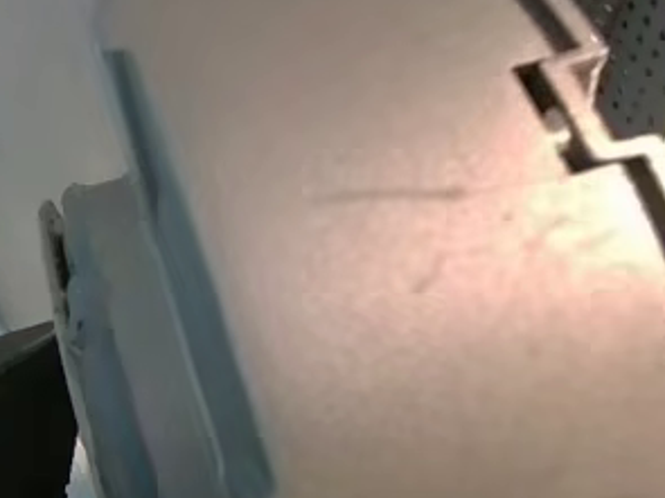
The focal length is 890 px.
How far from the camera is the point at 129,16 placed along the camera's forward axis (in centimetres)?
7.0

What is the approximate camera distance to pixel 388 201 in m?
0.061

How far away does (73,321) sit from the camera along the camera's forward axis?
0.073 meters

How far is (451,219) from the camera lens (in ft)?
0.203

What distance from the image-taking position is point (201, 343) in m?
0.061

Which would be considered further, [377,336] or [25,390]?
[25,390]

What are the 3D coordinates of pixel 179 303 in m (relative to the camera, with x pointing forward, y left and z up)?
(0.063, 0.011, -0.004)

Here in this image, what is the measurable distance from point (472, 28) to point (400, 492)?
3.5 centimetres

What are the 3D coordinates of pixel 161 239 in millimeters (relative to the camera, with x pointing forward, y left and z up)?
(64, 12, 1)

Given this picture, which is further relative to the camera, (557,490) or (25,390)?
(25,390)

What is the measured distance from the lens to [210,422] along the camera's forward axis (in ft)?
0.198

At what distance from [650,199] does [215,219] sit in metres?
0.031

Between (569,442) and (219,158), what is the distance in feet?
0.100

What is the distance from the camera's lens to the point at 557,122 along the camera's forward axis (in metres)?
0.067

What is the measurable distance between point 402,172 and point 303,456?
0.021m

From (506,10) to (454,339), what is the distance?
0.027m

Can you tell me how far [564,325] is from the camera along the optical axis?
0.061m

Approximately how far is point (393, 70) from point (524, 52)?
1.0 centimetres

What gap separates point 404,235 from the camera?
2.39 inches

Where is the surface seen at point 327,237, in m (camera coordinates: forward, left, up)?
(0.060, 0.000, 0.001)
